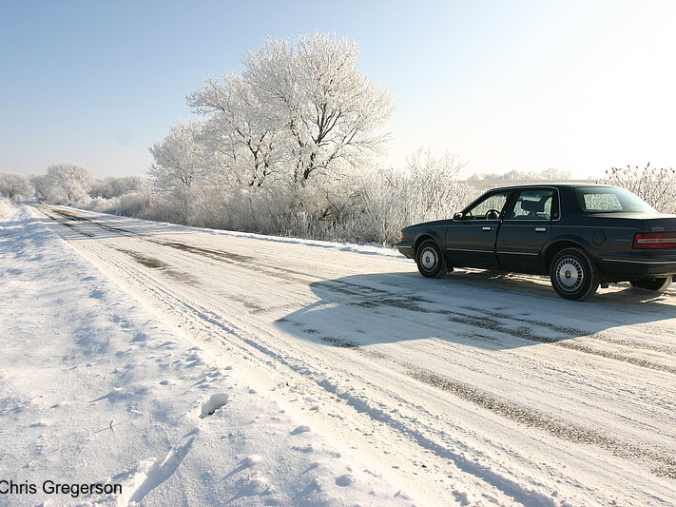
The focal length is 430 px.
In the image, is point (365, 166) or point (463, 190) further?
point (365, 166)

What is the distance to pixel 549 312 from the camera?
16.6 ft

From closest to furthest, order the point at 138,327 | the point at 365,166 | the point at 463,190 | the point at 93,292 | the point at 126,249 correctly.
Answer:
the point at 138,327, the point at 93,292, the point at 126,249, the point at 463,190, the point at 365,166

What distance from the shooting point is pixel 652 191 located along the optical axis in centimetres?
1045

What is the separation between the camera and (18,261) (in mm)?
11877

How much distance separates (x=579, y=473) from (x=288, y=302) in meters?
4.31

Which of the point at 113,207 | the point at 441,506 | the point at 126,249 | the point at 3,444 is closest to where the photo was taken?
the point at 441,506

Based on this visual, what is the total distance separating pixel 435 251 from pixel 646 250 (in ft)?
10.6

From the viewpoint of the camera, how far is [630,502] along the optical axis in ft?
6.16

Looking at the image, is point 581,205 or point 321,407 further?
point 581,205

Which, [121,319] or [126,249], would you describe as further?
[126,249]

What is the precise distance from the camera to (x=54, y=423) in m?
2.67

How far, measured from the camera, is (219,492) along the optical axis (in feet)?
6.44

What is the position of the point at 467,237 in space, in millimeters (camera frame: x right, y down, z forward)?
(2148, -270, 7051)

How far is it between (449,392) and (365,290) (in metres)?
3.64

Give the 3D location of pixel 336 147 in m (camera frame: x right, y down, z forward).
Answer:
(-0.10, -5.82, 23.62)

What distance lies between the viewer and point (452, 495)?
1.93 m

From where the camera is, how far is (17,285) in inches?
313

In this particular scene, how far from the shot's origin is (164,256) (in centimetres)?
1156

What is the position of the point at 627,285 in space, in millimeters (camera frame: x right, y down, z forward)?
(4469, 498, 6493)

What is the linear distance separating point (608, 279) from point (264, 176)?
25513 millimetres

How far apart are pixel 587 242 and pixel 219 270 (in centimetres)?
669

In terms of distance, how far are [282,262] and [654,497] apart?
872 cm
